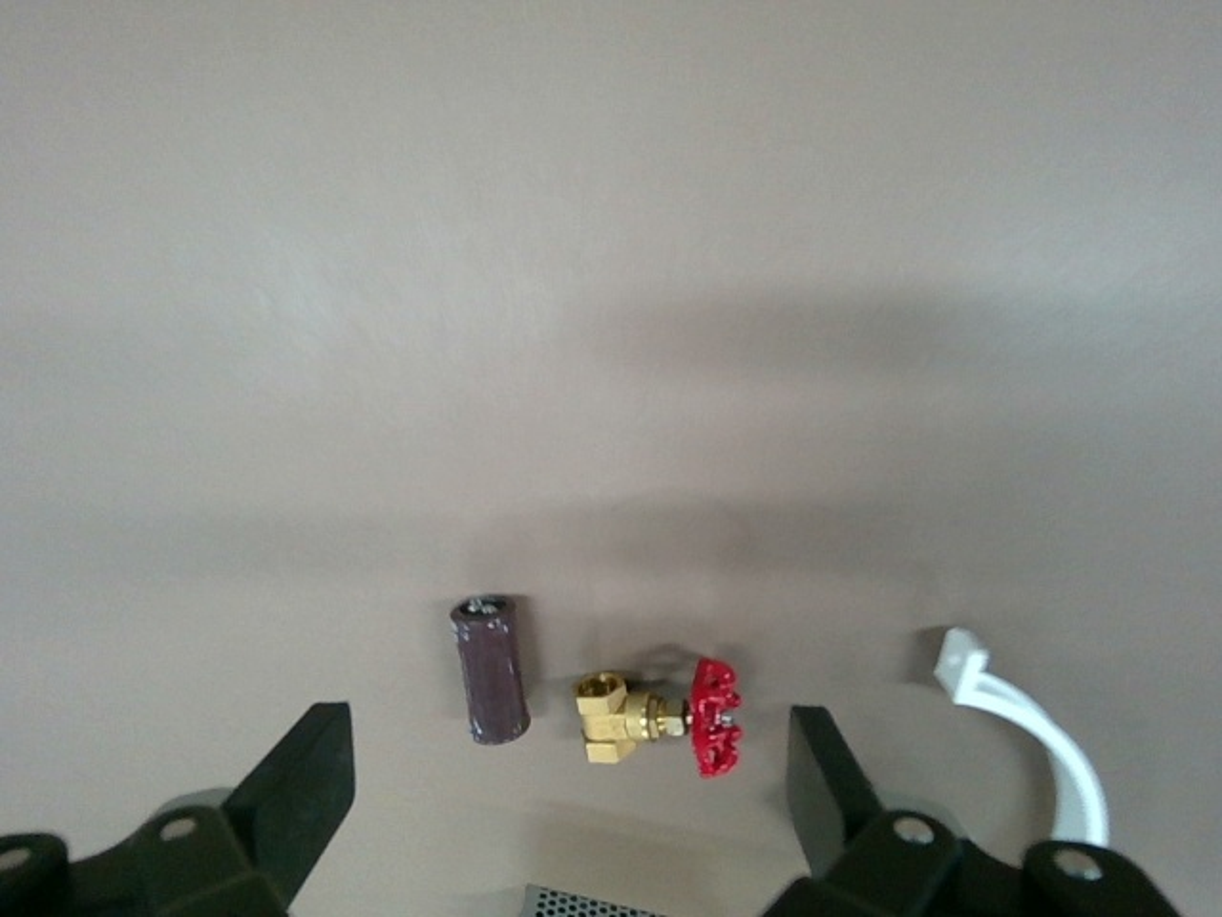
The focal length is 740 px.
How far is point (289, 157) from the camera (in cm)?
31.0
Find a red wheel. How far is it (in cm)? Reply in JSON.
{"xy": [715, 719], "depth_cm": 31.7}
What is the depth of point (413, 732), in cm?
36.5
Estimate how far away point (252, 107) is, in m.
0.307
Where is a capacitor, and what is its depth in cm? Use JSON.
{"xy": [491, 669], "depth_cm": 33.0}
